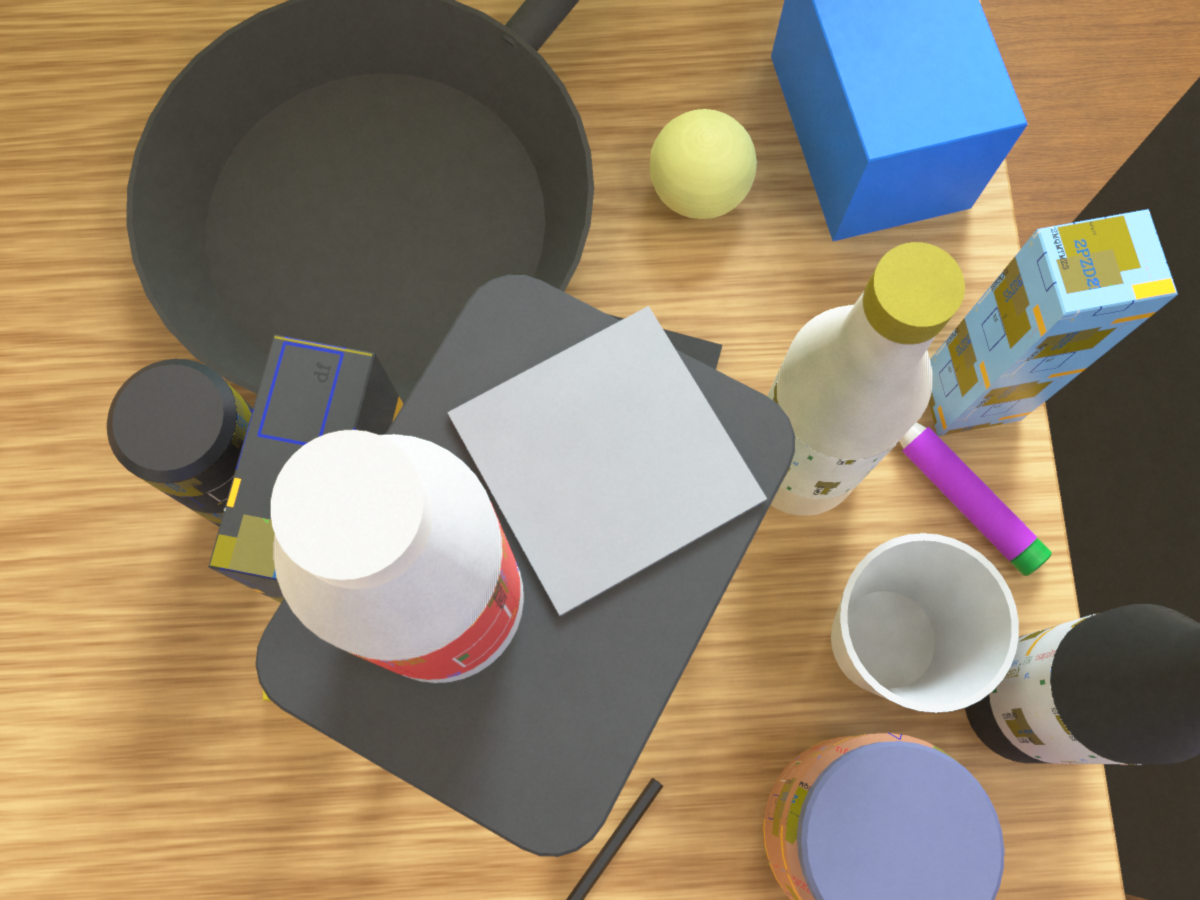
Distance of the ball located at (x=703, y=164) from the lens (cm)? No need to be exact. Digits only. 59
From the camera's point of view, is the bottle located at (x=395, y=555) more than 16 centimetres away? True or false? True
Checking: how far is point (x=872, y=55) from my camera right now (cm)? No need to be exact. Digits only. 57
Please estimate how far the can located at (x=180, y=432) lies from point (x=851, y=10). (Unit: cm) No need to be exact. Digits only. 37
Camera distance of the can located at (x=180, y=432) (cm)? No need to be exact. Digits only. 47
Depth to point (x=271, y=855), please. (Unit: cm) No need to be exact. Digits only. 56
